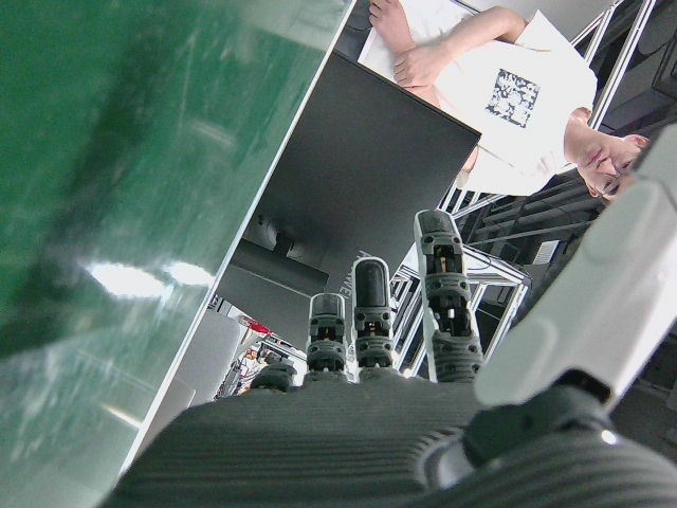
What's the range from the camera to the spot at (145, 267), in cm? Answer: Looks like 14.3 centimetres.
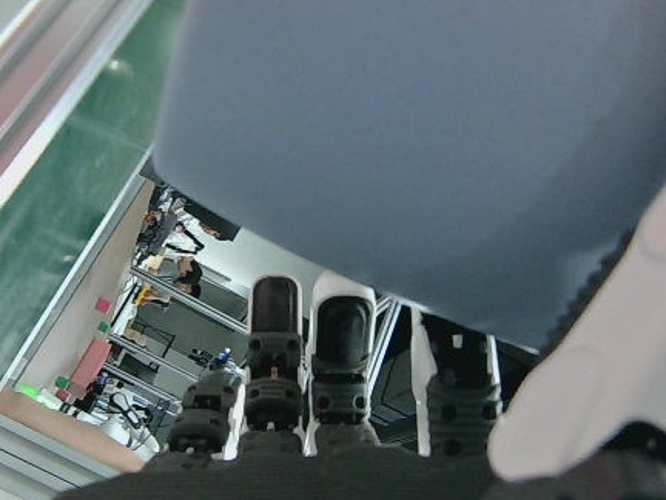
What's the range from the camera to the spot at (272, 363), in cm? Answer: Looks like 20.6 centimetres.
